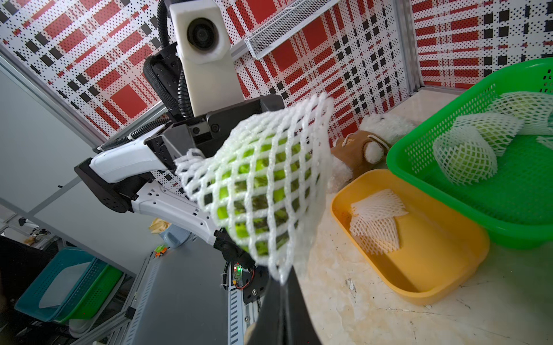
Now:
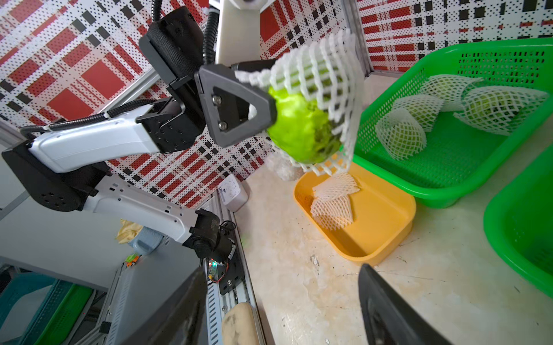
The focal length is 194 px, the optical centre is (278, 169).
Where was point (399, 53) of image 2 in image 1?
[459, 67]
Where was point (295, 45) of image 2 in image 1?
[341, 55]
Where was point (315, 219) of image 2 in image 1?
[355, 239]
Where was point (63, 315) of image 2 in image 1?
[95, 292]
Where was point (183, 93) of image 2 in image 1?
moved
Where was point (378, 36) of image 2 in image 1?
[434, 49]
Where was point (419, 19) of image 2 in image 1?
[489, 30]
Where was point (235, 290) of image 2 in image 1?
[259, 301]
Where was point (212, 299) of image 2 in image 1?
[234, 306]
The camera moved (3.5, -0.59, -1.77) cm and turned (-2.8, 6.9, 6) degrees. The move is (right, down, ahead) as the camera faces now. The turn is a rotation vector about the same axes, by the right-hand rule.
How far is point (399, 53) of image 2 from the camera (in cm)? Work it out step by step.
Same point in image 1: (459, 67)
Lens distortion: small, but non-square pixels can throw off triangulation
Depth by eye: about 65.4 cm
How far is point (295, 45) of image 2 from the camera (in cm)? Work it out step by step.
Same point in image 1: (341, 55)
Lens distortion: small, but non-square pixels can throw off triangulation
Depth by eye: about 68.3 cm
